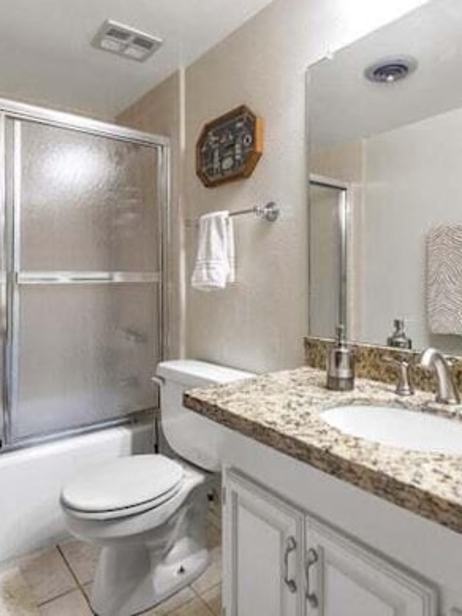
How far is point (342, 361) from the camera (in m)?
1.072
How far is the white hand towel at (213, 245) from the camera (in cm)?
160.4
